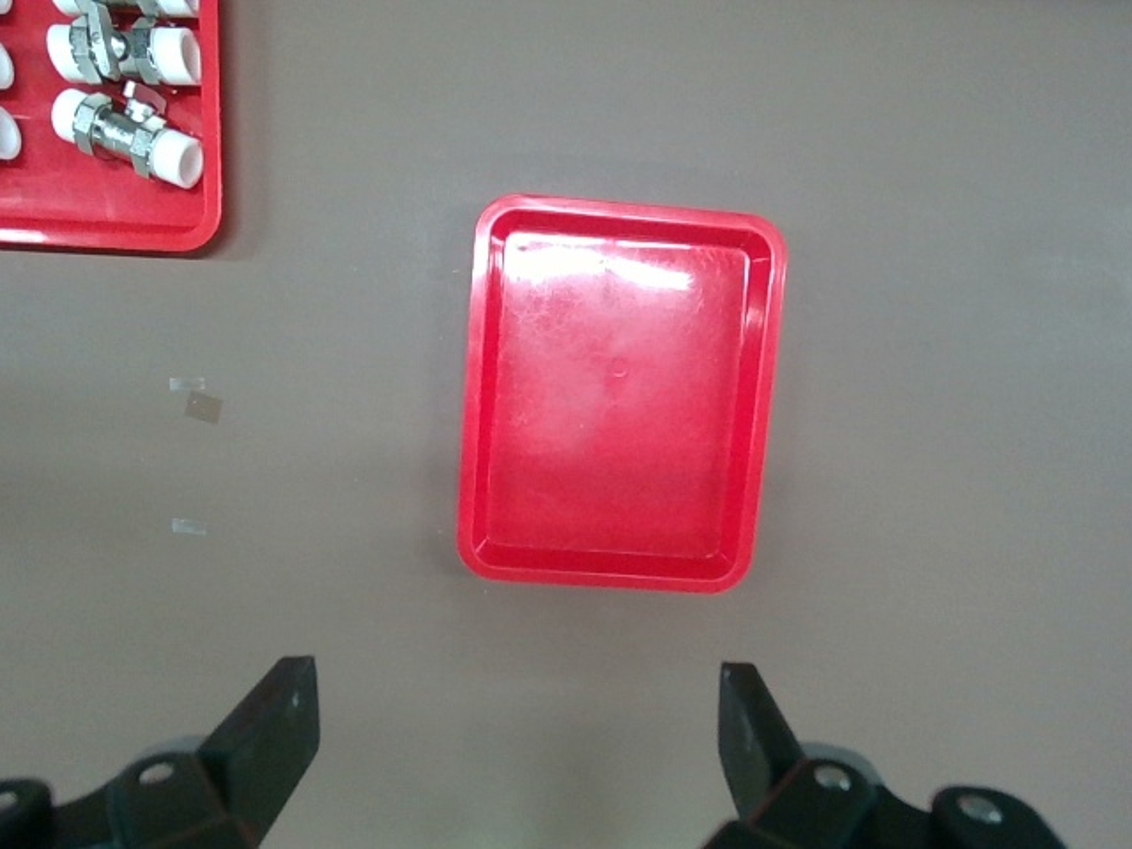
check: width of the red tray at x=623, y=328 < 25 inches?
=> Yes
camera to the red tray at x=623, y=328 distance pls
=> 24.0 inches
